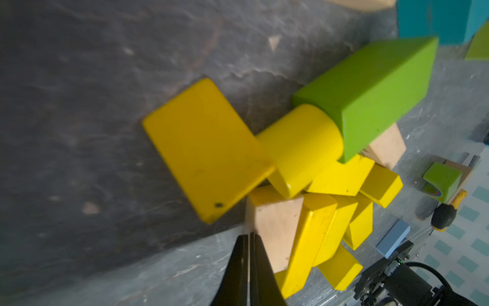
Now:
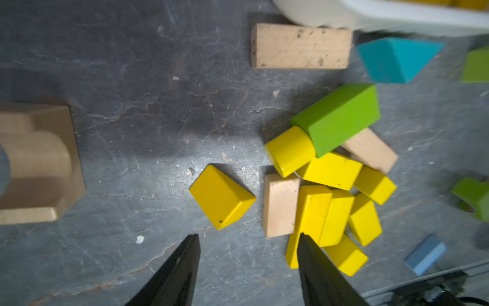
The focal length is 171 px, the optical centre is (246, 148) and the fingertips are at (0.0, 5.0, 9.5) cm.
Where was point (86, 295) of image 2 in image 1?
out of view
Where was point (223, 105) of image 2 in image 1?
[161, 54]
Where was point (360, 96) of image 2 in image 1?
[414, 59]
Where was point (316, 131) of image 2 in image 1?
[353, 119]
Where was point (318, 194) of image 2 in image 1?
[322, 208]
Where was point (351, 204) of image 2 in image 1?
[353, 211]
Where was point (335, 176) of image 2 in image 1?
[345, 181]
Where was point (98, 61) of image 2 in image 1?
out of view
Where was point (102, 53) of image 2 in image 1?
out of view
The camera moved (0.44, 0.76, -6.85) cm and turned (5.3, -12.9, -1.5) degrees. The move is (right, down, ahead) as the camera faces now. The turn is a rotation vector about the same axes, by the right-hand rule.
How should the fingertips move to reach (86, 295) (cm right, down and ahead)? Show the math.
Match in image 1: out of view, so can't triangulate
Depth ≈ 14.9 cm
Right of the camera ≈ -14.0 cm
Down from the camera ≈ 12.0 cm
Offset = (right, down, depth) - fingertips = (-14.0, 12.0, 14.9) - (0.0, 5.0, 9.5) = (-14.0, 7.0, 5.4) cm
Between the fingers? no
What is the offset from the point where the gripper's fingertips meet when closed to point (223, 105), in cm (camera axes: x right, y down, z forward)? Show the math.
Match in image 1: (161, 54)
Lens distortion: small
Without the rotation = (161, 54) rotated by (-5.3, 12.9, 1.5) degrees = (209, 78)
Parallax in y = 78 - 105 = -27 px
Pixels from centre = 78 - 148 = -70 px
Depth = (focal length × move down - pixels from centre × move ahead) / parallax = (171 × 0.76 - (-70) × (-6.85)) / (-27) = (129.96 - 479.5) / (-27) = -349.54 / (-27) = 12.9 cm
Right of the camera ≈ -1.8 cm
Down from the camera ≈ -3.1 cm
Offset = (right, down, depth) - fingertips = (-1.8, -3.1, 12.9) - (0.0, 5.0, 9.5) = (-1.8, -8.1, 3.4) cm
Between the fingers? no
